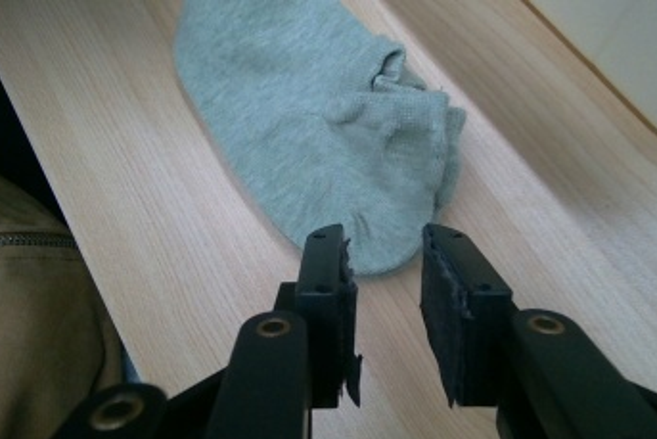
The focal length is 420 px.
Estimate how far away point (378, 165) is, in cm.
15.9
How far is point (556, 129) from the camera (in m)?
0.16
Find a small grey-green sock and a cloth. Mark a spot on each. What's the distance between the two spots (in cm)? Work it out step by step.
Small grey-green sock: pixel (336, 133), depth ~ 16.4 cm
Cloth: pixel (31, 344), depth ~ 17.5 cm
Offset across the image ~ 15.6 cm
Depth offset = 17.5 - 16.4 = 1.1 cm
Total distance = sqrt(offset across the image**2 + depth offset**2) = sqrt(15.6**2 + 1.1**2) = 15.6 cm
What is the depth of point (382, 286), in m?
0.16
